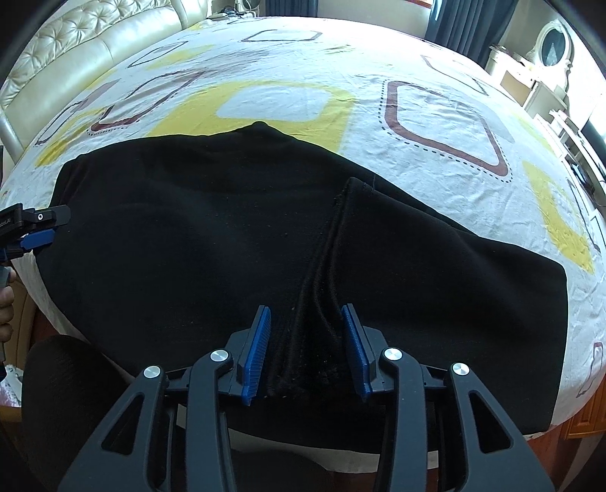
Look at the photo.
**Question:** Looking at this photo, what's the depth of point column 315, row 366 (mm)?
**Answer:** ~106 mm

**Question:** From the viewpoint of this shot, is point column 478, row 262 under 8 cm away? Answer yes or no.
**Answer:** no

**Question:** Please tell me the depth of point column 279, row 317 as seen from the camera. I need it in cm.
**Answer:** ~12.0 cm

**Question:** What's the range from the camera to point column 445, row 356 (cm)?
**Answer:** ~11.1 cm

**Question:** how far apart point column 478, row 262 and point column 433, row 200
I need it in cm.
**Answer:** ~7.6 cm

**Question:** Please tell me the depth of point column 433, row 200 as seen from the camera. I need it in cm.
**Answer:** ~18.3 cm

